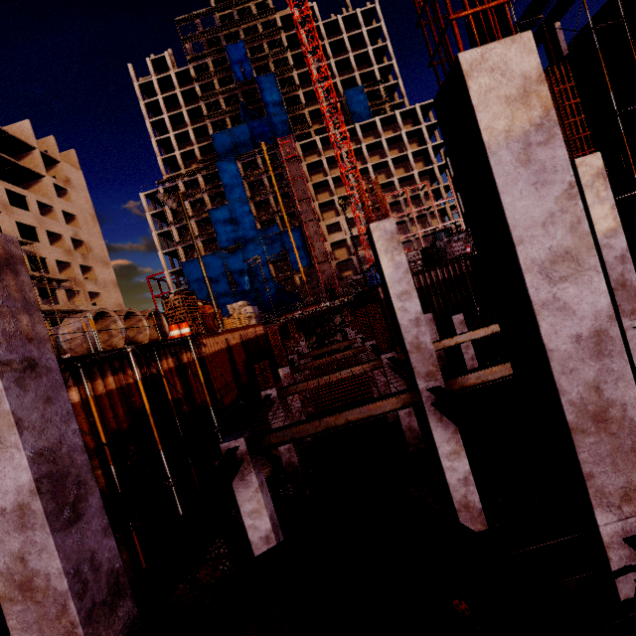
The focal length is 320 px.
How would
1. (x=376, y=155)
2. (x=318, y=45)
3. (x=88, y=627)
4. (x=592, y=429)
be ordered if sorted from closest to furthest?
(x=592, y=429) → (x=88, y=627) → (x=318, y=45) → (x=376, y=155)

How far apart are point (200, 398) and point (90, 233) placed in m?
47.8

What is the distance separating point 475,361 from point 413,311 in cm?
1207

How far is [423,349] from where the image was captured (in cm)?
758

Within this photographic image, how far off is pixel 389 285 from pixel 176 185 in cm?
6781

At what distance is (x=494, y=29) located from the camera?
103 inches

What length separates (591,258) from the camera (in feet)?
8.41

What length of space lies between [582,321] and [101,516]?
4819 mm

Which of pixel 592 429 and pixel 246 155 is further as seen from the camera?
pixel 246 155

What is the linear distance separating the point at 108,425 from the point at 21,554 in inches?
319

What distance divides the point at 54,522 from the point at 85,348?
1014 cm

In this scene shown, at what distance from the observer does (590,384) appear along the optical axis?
258 cm

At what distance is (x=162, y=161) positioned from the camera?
6738 centimetres

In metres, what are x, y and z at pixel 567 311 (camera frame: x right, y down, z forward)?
(2.02, -0.05, 2.57)

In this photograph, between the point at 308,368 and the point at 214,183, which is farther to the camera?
the point at 214,183

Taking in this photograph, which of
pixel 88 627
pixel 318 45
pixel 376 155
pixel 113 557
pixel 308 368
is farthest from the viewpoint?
pixel 376 155

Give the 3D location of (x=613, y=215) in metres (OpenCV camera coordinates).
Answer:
(6.91, -2.41, 7.44)

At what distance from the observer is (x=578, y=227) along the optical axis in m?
2.56

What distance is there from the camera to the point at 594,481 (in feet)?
8.53

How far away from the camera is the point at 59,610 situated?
8.87 ft

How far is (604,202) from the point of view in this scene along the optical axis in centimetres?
743

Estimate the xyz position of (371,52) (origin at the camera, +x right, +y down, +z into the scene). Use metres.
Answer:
(10.83, -54.13, 64.75)
